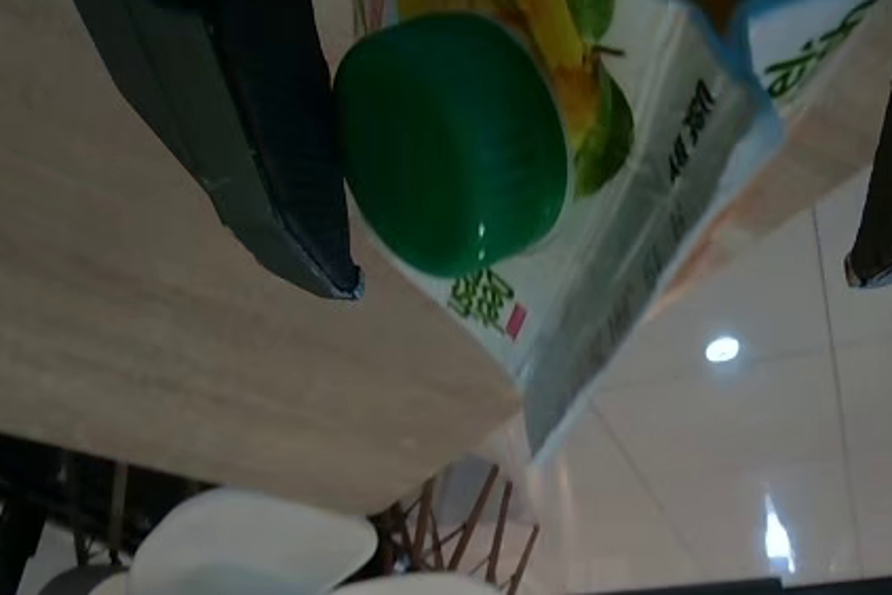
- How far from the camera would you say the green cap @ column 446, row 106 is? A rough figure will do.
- 9 cm
